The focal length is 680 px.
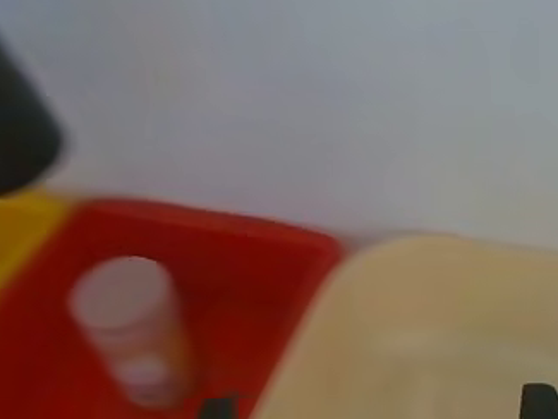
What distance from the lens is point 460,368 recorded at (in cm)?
38.6

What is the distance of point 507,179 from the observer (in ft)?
1.09

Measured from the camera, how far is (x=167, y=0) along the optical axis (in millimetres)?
349

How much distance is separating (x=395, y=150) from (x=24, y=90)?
18.1cm

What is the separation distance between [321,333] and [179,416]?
11.0 centimetres

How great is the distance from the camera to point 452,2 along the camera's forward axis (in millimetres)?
287

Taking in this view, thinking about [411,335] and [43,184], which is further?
[43,184]

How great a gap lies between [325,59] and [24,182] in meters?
0.15

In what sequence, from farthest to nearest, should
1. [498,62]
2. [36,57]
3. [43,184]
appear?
[43,184], [36,57], [498,62]

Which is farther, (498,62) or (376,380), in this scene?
(376,380)

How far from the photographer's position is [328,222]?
0.40 m

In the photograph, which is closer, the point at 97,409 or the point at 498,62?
the point at 498,62

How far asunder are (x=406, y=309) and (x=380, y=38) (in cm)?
16.1

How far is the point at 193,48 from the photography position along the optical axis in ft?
1.19

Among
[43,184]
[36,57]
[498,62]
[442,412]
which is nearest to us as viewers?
[498,62]

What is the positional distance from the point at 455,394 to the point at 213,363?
0.485 ft

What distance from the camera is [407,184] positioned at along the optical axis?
36.3 cm

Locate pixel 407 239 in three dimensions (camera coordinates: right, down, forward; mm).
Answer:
(71, 17, 368)

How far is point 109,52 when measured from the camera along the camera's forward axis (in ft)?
1.27

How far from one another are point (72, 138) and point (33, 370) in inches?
5.72

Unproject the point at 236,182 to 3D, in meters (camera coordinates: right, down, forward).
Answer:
(-0.025, -0.015, 0.413)

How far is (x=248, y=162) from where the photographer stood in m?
0.40

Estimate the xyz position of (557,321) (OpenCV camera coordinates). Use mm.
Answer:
(155, 62, 359)
